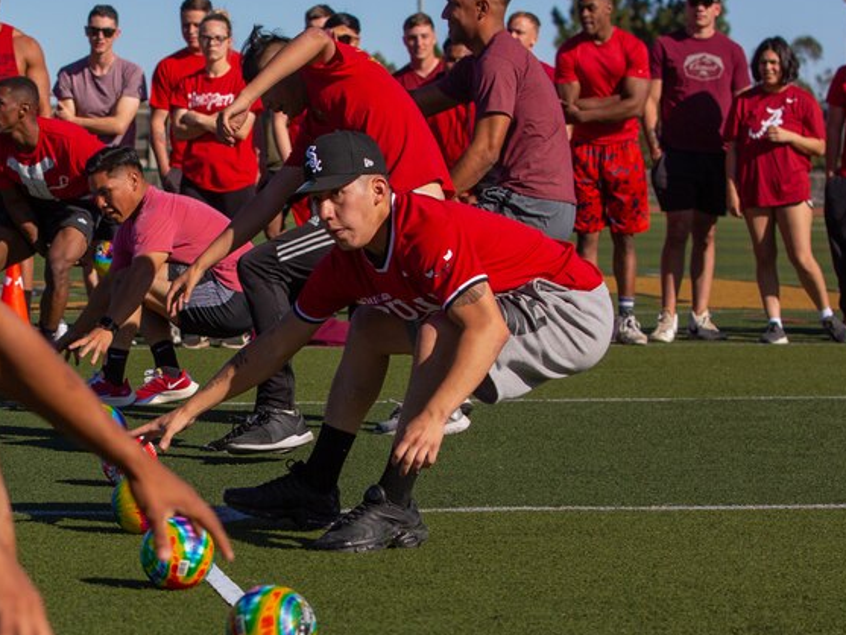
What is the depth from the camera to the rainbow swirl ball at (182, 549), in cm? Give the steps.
Edge pixels: (139, 553), (215, 553)
True span across the view ≈ 24.3 cm
Span in pixels = 215 − 139 = 76 px
Focal length ≈ 2050 px
Depth = focal length × true span / span in pixels = 2050 × 24.3 / 76 = 655.5 cm
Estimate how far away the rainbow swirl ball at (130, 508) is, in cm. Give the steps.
Edge pixels: (116, 483), (141, 534)
True span across the view ≈ 21.2 cm
Span in pixels = √((141 − 116)² + (534 − 483)²) = 57 px
Depth = focal length × true span / span in pixels = 2050 × 21.2 / 57 = 762.5 cm
